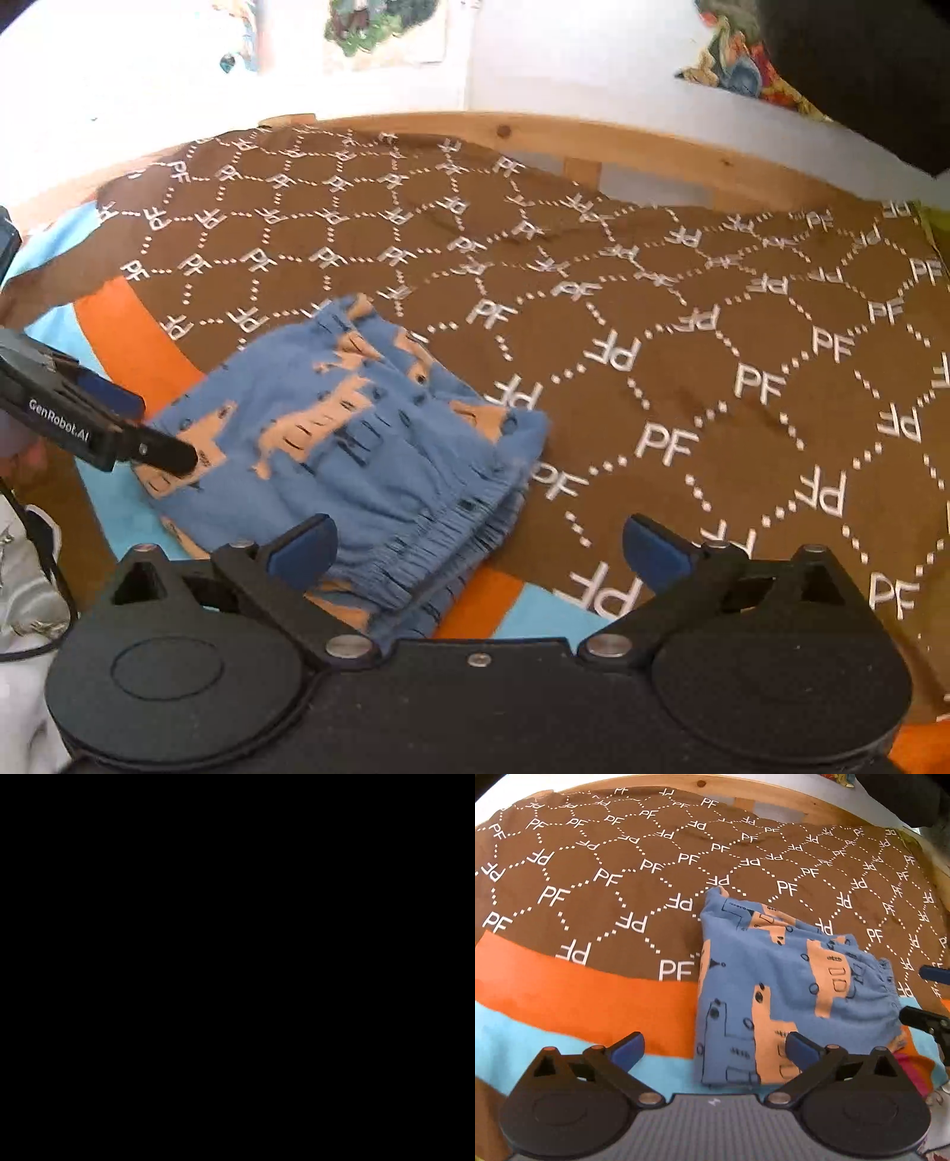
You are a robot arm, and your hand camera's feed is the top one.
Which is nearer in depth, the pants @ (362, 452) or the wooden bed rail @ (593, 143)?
the pants
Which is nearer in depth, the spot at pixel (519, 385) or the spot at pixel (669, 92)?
the spot at pixel (519, 385)
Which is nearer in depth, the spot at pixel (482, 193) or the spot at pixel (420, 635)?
the spot at pixel (420, 635)
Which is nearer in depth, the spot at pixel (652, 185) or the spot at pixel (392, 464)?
the spot at pixel (392, 464)
